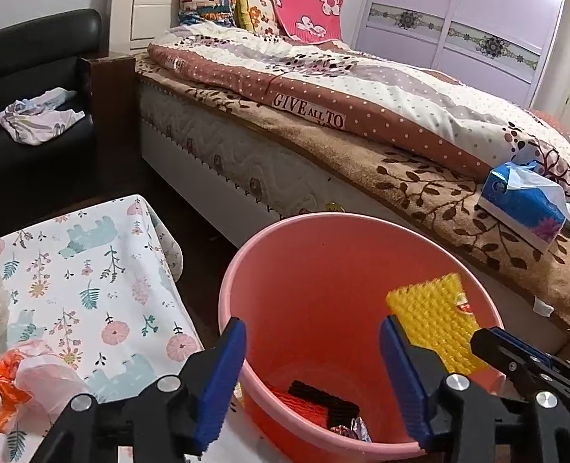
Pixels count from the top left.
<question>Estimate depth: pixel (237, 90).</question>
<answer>72.4 centimeters</answer>
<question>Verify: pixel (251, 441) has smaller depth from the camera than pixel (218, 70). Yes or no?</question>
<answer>yes</answer>
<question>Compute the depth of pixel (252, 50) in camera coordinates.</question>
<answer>91.9 centimeters</answer>
